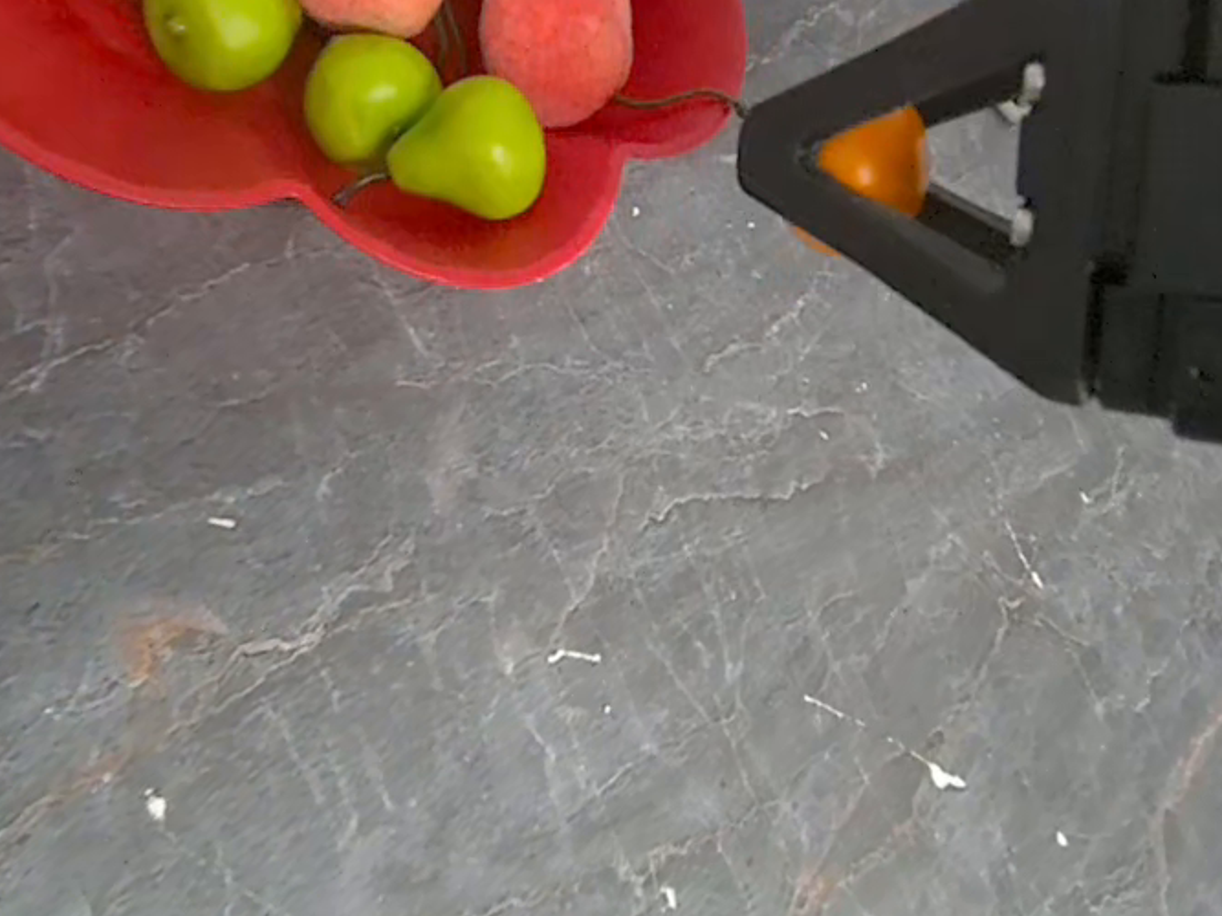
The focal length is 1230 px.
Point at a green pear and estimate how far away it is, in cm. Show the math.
Pixel: (464, 160)
Edges: (428, 109), (529, 205)
Apparent span = sqrt((529 - 428)**2 + (205 - 109)**2) = 139 px
Real span ~ 3.0 cm
Distance from the camera = focal length * real span / apparent span = 1230 * 3.0 / 139 = 26.5 cm
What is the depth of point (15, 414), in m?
0.24
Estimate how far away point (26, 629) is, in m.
0.23
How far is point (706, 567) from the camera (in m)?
0.34
